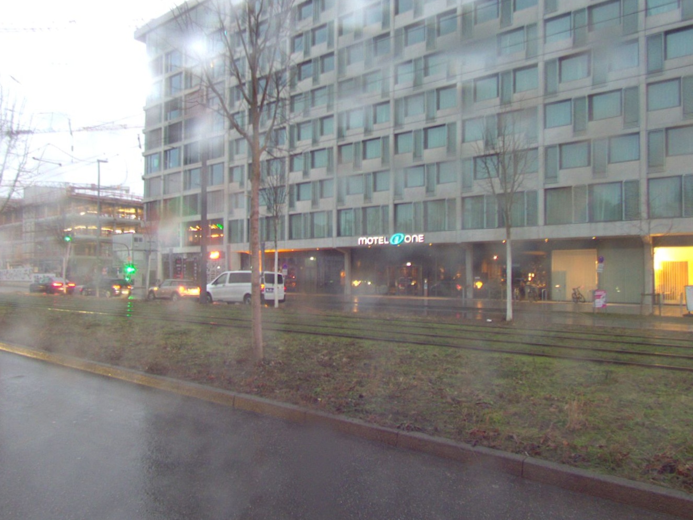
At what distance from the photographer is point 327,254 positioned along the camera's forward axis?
49.3 m

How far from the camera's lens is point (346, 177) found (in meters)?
46.0

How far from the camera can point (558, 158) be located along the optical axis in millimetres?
36070

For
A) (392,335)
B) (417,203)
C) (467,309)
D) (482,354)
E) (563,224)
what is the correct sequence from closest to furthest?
(482,354) < (392,335) < (467,309) < (563,224) < (417,203)

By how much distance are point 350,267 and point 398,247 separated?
5543mm

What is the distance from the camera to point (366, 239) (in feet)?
145

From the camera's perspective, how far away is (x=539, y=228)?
3636 centimetres

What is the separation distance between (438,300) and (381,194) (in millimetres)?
9724

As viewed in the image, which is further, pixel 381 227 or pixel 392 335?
pixel 381 227

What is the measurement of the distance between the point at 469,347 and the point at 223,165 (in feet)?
174

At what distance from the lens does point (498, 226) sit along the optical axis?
125 feet

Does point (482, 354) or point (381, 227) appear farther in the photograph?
point (381, 227)

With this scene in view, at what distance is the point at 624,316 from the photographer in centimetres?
2774

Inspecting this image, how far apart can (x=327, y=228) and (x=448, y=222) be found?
11.6m

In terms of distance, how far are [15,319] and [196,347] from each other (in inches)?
361

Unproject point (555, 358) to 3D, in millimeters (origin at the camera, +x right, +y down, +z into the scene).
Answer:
(3177, 1476, 8372)

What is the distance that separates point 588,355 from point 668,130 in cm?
2974

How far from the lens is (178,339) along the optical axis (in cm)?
1062

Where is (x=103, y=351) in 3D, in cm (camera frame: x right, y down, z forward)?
(-418, 153, 857)

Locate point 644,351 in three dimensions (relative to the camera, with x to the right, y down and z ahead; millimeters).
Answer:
(5252, 1575, 9853)

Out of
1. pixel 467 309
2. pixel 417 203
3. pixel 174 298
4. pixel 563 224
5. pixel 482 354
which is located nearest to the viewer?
pixel 482 354

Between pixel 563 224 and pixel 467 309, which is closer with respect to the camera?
pixel 467 309

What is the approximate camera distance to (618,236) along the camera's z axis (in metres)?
34.2
